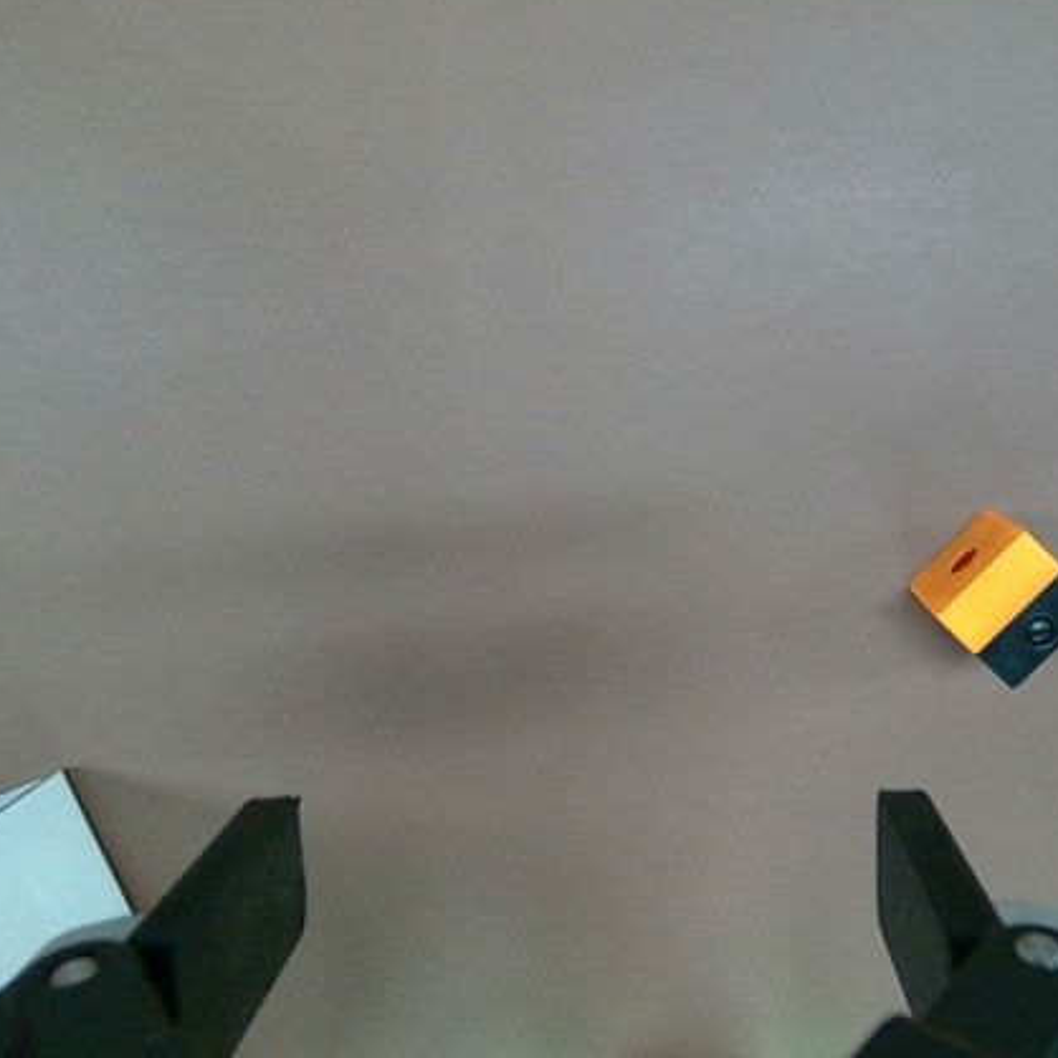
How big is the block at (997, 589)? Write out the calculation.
True size ~ 8.9 cm
Opposite edges: (952, 544), (1057, 650)
Size in pixels = sqrt((1057 - 952)**2 + (650 - 544)**2) = 149 px
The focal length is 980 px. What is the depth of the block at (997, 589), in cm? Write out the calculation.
Depth = focal length * true size / size in pixels = 980 * 8.9 / 149 = 58.5 cm
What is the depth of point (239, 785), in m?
0.669
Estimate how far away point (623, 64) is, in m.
0.608
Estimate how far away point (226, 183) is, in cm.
62.2
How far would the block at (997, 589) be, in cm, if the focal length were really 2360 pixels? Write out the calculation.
Depth = focal length * true size / size in pixels = 2360 * 8.9 / 149 = 141.0 cm
